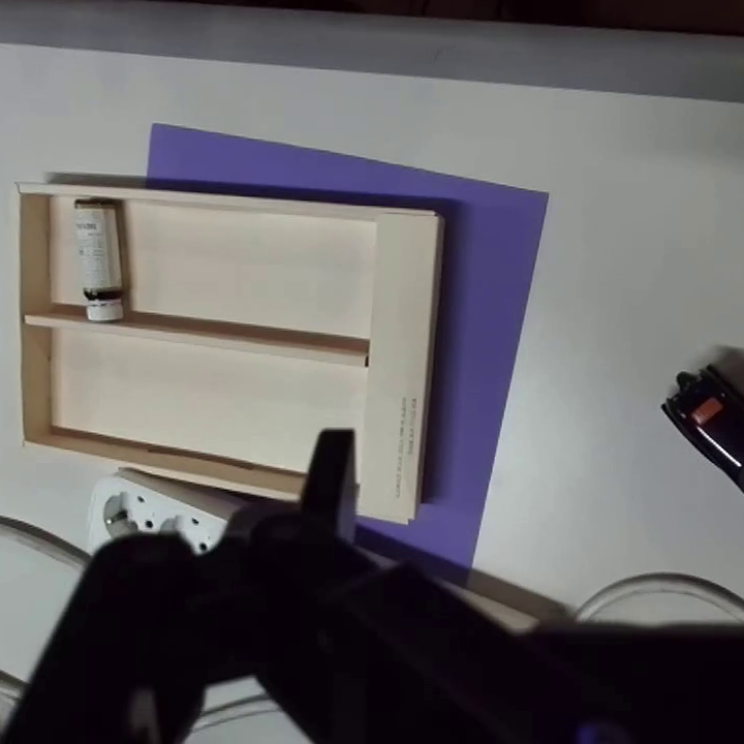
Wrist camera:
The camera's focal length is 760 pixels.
Does the wooden tray seen at (405, 310) have a width below 9.6 centimeters?
A: Yes
B: No
=> B
Relative to the photo, should the bottle seen at (98, 253) be pushed down or up so it arrives at the strip seen at (153, 514)?
A: up
B: down
=> B
From the camera's view, compared with the wooden tray seen at (405, 310), is the strip seen at (153, 514) right or left?
A: right
B: left
=> B
In the wrist camera image, does the wooden tray seen at (405, 310) need to be moved right or left to be at the bottle seen at (98, 253)?
A: left
B: right
=> A
